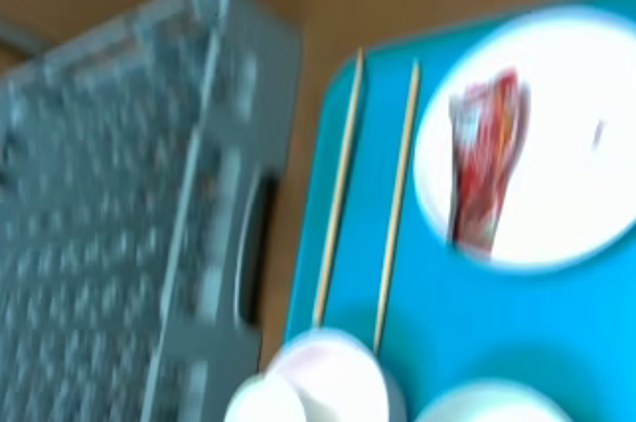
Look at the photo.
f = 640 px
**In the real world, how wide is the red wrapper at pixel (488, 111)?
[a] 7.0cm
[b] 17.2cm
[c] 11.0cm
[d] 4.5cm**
d

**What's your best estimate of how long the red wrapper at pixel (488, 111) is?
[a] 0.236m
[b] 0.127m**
b

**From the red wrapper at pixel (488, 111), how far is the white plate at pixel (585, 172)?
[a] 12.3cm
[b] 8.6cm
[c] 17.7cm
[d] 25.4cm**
b

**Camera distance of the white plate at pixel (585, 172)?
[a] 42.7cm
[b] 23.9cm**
a

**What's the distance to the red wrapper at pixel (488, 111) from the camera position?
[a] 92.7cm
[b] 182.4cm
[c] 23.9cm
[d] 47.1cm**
d

